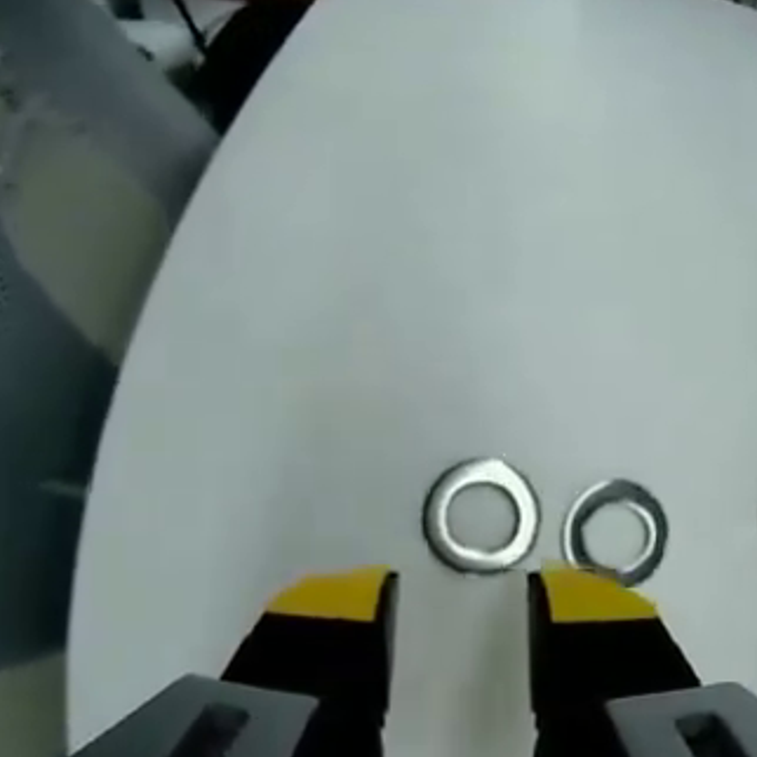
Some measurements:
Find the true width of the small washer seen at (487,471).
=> I'd say 3.4 cm.
